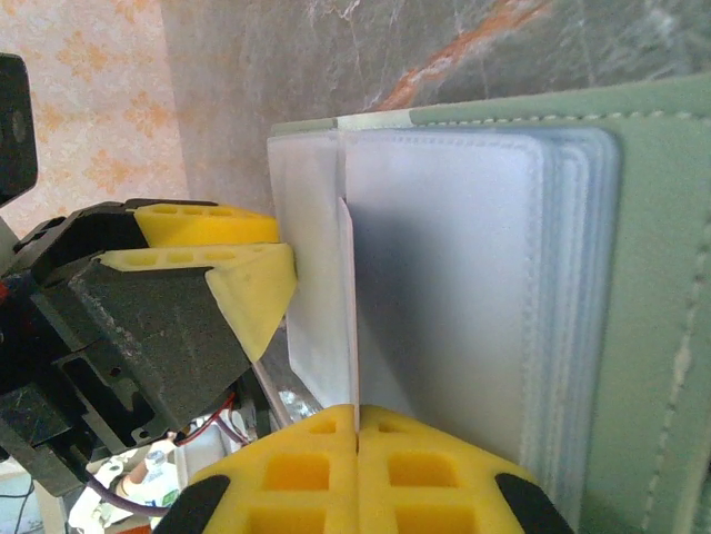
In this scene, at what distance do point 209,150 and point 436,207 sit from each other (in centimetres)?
31.9

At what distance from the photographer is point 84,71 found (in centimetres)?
53.8

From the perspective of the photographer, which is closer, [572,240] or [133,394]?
[572,240]

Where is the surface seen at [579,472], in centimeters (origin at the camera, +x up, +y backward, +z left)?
(-3.2, -6.6, -3.4)

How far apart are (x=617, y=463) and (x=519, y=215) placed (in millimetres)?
37

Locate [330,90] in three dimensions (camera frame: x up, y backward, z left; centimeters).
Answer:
(5.1, -12.8, 0.9)

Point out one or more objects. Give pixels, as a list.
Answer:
- thin pale card (352,302)

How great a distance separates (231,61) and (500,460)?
23.5 cm

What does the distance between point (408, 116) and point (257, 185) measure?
0.495 ft

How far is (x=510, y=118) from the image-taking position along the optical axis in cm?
6.9

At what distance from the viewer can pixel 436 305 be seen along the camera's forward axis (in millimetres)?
84

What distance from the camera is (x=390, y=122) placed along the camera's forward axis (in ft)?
0.332

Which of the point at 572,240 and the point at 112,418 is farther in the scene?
the point at 112,418

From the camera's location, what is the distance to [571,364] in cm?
6.2

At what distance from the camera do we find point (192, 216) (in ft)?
0.602

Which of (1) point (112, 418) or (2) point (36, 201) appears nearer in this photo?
(1) point (112, 418)

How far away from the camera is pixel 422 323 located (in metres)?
0.089

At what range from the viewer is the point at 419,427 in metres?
0.079
